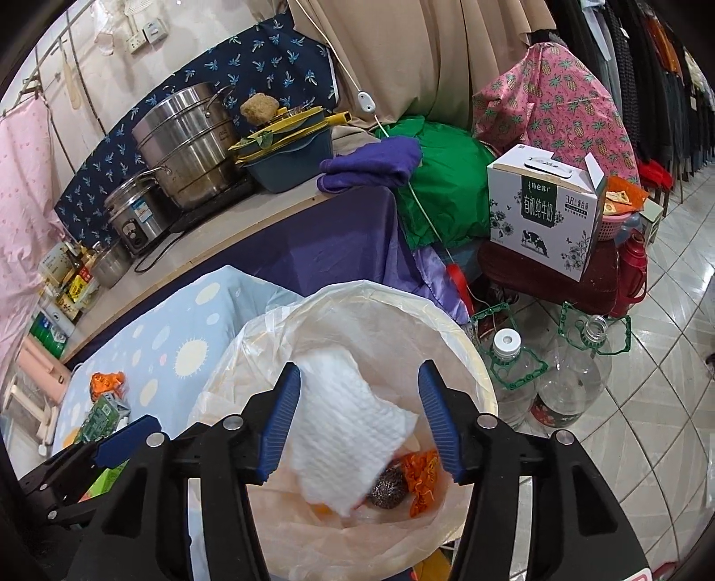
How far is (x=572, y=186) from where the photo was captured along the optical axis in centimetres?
38.8

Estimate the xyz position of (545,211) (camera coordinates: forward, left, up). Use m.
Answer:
(0.471, -0.396, 0.189)

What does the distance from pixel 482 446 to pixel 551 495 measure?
0.028m

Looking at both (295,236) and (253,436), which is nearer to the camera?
(253,436)

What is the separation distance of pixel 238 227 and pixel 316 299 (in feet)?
1.121

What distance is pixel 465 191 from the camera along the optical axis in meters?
0.576

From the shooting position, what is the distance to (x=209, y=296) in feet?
1.359

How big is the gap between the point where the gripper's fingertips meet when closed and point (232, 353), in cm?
17.6

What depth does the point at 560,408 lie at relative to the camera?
563 mm

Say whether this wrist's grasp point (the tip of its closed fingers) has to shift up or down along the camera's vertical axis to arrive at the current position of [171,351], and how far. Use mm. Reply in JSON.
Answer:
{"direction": "down", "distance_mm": 40}

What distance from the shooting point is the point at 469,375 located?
177mm

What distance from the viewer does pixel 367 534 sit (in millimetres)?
194

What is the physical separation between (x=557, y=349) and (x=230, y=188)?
910 millimetres

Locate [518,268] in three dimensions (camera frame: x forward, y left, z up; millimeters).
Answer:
(606, -395, 80)

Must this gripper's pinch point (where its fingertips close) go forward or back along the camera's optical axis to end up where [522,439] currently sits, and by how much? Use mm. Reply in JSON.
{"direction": "back", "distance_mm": 60}

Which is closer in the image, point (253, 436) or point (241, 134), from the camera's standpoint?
point (253, 436)

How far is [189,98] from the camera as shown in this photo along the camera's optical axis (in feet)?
1.490

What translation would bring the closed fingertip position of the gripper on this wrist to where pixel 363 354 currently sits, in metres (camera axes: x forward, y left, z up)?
(0.159, -0.004, -0.020)

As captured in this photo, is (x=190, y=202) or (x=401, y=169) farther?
(x=190, y=202)

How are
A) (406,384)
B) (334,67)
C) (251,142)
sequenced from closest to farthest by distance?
1. (406,384)
2. (251,142)
3. (334,67)

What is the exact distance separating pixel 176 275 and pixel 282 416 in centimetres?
54.4

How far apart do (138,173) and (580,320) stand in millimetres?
1330

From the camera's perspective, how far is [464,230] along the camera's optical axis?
0.643 m

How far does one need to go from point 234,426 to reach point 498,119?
91.0cm

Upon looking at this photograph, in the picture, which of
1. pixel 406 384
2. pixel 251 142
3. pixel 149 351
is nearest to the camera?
pixel 406 384

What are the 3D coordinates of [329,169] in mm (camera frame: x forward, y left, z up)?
(455, 53, 234)

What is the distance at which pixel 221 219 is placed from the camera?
59.8 cm
